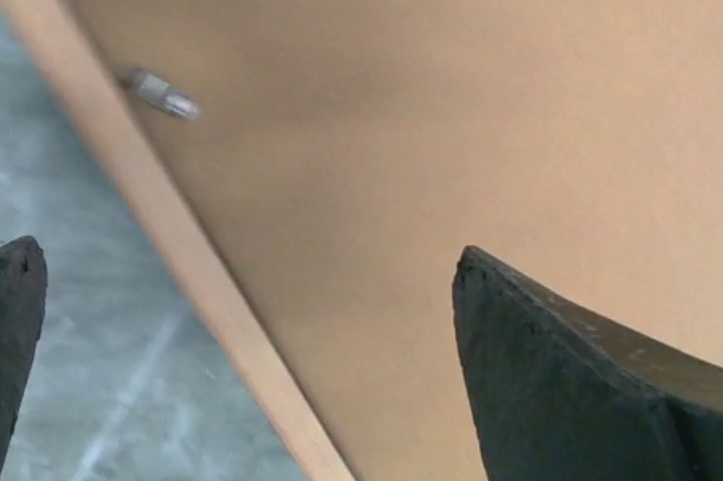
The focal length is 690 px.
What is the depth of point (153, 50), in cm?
19.9
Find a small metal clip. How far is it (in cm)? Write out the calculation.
Position in the image: (157, 93)
Edge pixels: (129, 74), (196, 118)
Span in the image = √((196 - 129)² + (118 - 74)²) = 80 px
True span ≈ 2.4 cm
Distance from the camera = focal length · true span / span in the image = 690 · 2.4 / 80 = 20.7 cm
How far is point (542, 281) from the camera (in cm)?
28.1
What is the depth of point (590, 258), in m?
0.287
